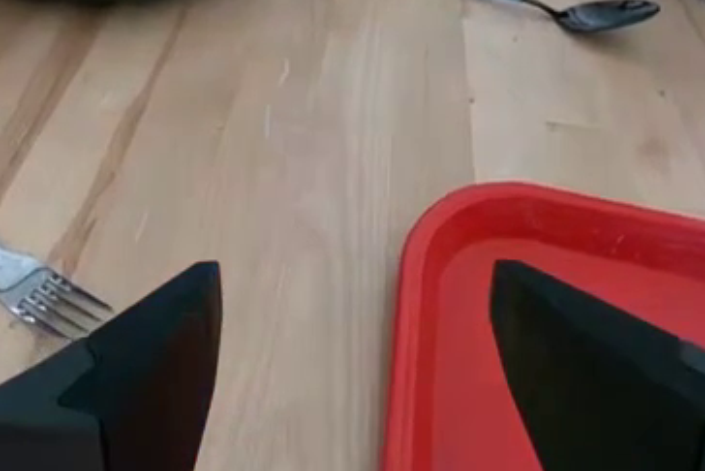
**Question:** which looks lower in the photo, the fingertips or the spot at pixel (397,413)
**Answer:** the spot at pixel (397,413)

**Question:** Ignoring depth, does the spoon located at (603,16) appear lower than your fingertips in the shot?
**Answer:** no

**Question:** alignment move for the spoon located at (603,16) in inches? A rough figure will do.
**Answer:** 8 right and 0 up

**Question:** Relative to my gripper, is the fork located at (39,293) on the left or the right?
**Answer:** left

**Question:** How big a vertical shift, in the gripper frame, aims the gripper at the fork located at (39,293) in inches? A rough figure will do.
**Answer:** 3 down

